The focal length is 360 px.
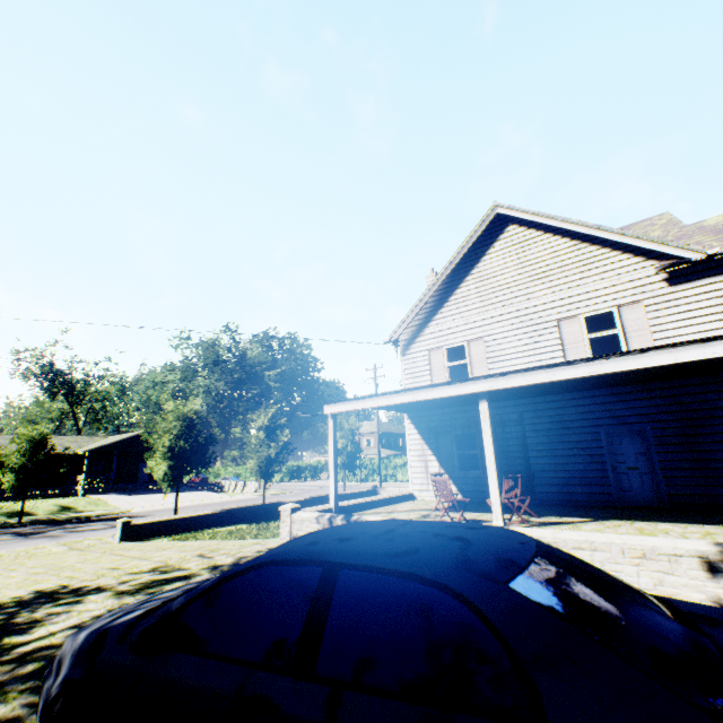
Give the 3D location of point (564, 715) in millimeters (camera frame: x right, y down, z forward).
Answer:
(756, 1320, 1348)

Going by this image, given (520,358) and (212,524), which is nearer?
(520,358)

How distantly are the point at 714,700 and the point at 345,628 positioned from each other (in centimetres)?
148

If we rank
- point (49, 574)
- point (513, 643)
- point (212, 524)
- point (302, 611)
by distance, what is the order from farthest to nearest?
1. point (212, 524)
2. point (49, 574)
3. point (302, 611)
4. point (513, 643)

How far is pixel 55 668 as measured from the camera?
2664 mm

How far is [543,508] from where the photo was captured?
424 inches

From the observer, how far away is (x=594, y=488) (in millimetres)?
11125

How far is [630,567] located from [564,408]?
738 centimetres

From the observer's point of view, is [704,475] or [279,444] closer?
[704,475]

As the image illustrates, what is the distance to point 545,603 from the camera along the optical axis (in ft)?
5.34

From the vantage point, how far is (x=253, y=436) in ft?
82.6

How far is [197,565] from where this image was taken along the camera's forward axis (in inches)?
317

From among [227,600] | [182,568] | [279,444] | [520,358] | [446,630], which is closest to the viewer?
[446,630]

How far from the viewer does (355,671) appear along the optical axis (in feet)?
5.64

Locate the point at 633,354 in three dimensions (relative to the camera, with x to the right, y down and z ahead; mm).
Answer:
(5270, -142, 7012)

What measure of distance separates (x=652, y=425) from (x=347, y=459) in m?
24.3

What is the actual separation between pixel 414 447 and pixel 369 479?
36855 mm

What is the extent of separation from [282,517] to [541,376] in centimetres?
751

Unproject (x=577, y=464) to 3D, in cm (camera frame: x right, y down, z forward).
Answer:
(689, 329, 1151)

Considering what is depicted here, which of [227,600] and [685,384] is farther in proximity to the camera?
[685,384]

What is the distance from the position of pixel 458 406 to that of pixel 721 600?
9.54 m

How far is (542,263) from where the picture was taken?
13.3 meters

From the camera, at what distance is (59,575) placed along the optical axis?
8.31 meters
